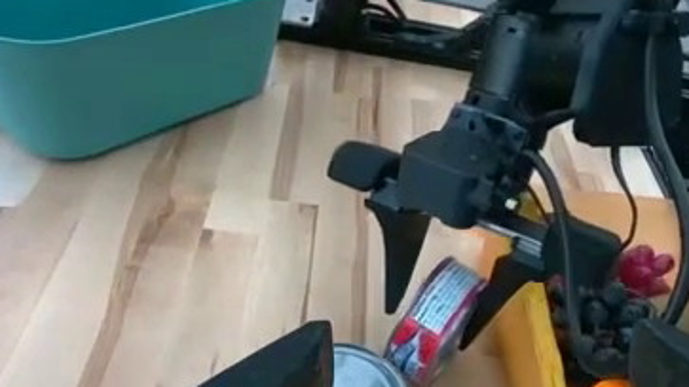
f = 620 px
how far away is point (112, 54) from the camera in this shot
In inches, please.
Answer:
Close to 19.1 in.
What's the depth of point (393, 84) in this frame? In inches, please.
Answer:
28.2 in or so.
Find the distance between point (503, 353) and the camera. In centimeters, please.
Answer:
Point (503, 353) sits about 43.3 cm away.
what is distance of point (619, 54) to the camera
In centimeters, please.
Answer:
That's 29.3 cm.
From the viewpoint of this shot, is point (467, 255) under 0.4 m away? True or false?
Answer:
False
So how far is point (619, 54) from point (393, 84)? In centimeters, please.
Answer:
I'd say 43.3 cm.
